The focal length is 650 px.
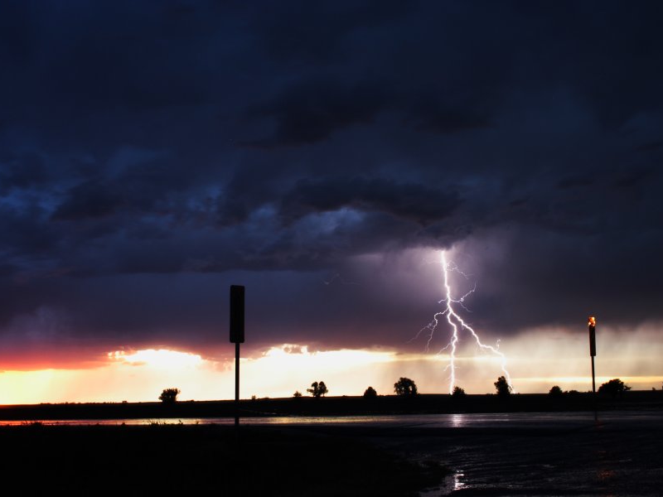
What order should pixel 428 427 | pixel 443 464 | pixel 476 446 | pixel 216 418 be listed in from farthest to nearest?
pixel 216 418 → pixel 428 427 → pixel 476 446 → pixel 443 464

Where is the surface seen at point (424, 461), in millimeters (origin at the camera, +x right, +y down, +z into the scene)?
(2846, 6534, 19772)

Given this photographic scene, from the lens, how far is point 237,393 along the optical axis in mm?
21078

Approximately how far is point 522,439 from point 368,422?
2296cm

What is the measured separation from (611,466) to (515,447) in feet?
21.8

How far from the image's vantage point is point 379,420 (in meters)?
50.2

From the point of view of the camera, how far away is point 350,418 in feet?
182

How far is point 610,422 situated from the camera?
115ft

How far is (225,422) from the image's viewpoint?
4765cm

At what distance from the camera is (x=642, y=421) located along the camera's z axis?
35122 millimetres

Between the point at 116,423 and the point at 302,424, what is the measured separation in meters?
13.9

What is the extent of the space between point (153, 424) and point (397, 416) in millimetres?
29593

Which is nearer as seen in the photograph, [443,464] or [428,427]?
[443,464]

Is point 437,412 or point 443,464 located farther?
point 437,412

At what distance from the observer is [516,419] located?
43.3m

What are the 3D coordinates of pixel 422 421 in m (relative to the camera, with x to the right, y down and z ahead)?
(6.48, 12.39, 46.27)

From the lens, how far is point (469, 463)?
61.8 feet

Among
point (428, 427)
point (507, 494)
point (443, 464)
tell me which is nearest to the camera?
point (507, 494)

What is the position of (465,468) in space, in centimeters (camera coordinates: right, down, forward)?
(366, 604, 1773)

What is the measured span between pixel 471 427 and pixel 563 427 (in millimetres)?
4811

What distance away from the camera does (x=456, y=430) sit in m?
33.7

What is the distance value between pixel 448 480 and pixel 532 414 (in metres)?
39.3

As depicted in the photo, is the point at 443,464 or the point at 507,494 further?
the point at 443,464
